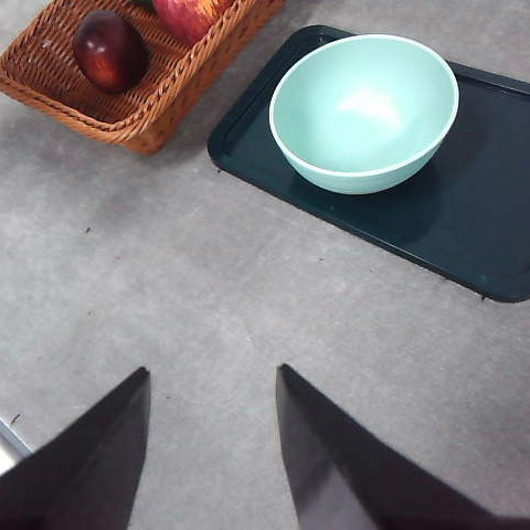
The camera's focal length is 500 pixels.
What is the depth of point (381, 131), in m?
0.378
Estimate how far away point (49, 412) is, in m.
0.357
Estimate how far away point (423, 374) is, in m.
0.302
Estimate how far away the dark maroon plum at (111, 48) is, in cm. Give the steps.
Real size ≈ 6.0 cm
Opposite edges: (85, 76), (133, 27)
Apparent size = √((133 - 85)² + (76 - 27)²) = 69 px
Distance = focal length × real size / apparent size = 500 × 6.0 / 69 = 43.5 cm
